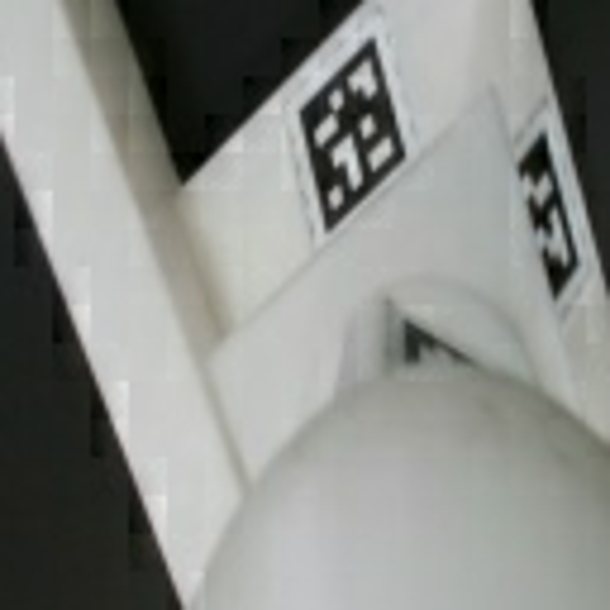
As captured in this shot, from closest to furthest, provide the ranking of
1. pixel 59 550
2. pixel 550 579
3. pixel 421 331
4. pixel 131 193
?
1. pixel 550 579
2. pixel 421 331
3. pixel 131 193
4. pixel 59 550

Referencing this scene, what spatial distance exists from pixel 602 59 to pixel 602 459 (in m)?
0.134

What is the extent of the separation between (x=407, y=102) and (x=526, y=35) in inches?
1.15

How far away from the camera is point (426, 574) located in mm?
56

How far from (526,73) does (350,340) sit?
0.076m

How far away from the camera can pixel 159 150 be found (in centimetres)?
19.0

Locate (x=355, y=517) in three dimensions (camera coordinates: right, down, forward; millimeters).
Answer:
(4, 10, 60)

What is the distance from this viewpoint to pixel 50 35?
16.4 cm

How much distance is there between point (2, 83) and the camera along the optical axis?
6.54 inches

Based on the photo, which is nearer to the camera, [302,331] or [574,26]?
[302,331]

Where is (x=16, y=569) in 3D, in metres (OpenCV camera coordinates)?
(-0.081, 0.042, 0.218)

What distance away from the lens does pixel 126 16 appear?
192mm

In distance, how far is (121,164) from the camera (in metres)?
0.167

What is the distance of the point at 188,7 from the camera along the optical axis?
190 millimetres

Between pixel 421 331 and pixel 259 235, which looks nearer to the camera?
pixel 421 331

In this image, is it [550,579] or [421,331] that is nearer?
[550,579]

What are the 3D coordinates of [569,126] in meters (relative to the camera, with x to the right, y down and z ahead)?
(0.065, -0.025, 0.183)

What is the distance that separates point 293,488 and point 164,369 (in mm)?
111

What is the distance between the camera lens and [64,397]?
209mm

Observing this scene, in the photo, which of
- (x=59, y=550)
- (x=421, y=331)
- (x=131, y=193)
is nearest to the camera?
(x=421, y=331)

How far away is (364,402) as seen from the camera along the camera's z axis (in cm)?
6.9

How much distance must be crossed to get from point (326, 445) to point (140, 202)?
0.112m
